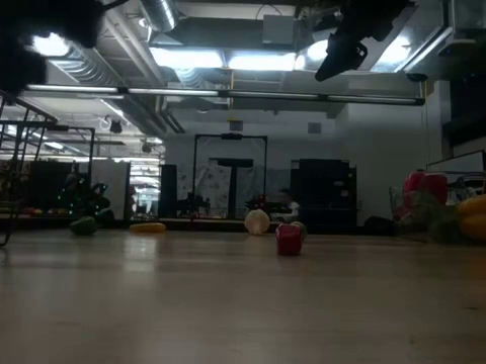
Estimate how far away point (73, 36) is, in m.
0.371
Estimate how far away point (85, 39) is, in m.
0.373
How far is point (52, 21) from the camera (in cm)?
35.7
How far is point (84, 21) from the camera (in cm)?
35.2
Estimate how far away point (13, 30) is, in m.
0.287
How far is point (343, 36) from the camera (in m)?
0.368
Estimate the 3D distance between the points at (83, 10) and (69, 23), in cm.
2.6
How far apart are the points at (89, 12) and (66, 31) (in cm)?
4.2
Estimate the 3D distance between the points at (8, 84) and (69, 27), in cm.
9.0
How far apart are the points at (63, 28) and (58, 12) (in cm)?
2.0
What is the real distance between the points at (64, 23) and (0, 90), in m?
0.100
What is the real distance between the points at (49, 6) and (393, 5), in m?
0.357
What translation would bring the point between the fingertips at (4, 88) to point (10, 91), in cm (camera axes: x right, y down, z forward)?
-1.1, -0.3, 2.1
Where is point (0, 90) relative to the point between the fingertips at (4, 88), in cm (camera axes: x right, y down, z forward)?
-1.7, -0.3, 1.7
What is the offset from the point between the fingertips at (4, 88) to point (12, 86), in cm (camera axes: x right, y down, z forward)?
-1.1, -0.9, 2.5
